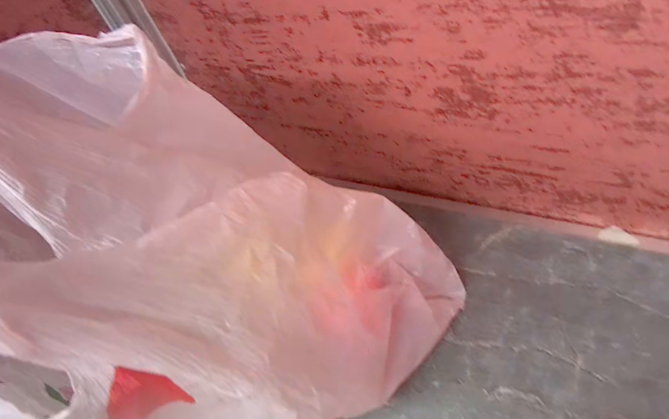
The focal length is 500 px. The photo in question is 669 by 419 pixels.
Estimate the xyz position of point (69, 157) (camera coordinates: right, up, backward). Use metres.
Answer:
(-0.122, 0.021, -0.288)

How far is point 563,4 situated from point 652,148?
12.8cm

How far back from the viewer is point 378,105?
0.54 meters

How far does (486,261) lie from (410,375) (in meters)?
0.13

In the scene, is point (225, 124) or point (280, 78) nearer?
point (225, 124)

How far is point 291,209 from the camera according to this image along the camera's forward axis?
0.32m

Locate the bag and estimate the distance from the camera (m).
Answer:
(138,265), 0.250 m

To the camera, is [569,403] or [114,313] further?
[569,403]

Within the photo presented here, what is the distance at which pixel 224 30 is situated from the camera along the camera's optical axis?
624 mm

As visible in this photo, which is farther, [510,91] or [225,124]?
[510,91]

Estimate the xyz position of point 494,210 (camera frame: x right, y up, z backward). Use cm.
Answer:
(16.4, -0.1, -49.9)

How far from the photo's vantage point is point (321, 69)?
56.1 cm

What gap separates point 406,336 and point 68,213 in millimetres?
220

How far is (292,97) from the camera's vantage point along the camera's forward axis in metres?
0.62

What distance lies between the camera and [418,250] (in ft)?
1.32

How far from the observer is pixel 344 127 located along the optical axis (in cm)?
59.8

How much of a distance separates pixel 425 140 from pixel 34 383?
1.269 ft

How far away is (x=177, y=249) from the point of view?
10.30 inches
